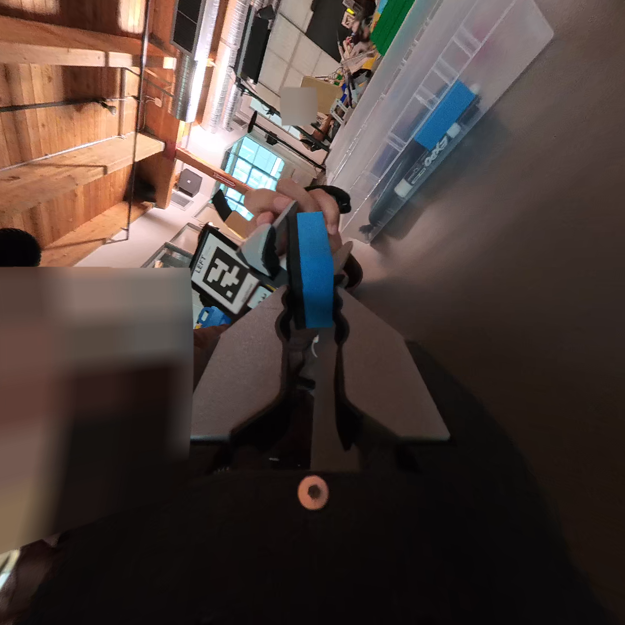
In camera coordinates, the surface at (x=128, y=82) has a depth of 3.711 meters.
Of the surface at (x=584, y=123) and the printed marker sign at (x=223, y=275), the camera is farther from the printed marker sign at (x=223, y=275).
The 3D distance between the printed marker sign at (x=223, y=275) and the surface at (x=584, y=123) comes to 0.910 meters.
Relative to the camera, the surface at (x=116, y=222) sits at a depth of 4.503 meters.
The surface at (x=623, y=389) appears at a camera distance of 0.109 meters.
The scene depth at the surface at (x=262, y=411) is 0.069 meters.
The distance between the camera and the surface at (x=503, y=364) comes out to 0.156 meters.
